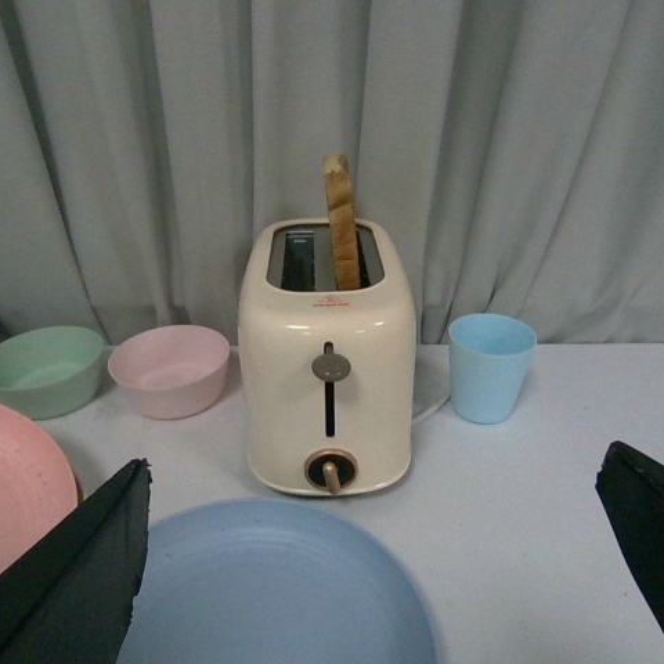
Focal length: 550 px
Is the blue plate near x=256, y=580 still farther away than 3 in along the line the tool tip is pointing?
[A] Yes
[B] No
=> A
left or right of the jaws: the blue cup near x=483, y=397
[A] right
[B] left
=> A
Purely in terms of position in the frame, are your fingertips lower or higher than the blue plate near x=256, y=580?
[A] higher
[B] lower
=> A
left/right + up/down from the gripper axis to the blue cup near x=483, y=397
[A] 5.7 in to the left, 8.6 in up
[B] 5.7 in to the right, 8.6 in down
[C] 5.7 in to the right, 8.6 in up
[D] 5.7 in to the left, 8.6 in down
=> B
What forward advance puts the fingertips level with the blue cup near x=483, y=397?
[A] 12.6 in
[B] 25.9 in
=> A
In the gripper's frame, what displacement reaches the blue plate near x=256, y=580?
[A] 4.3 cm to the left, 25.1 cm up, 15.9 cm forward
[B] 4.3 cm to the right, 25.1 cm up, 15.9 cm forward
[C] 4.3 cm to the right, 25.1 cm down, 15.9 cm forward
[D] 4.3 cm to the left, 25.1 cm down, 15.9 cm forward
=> D
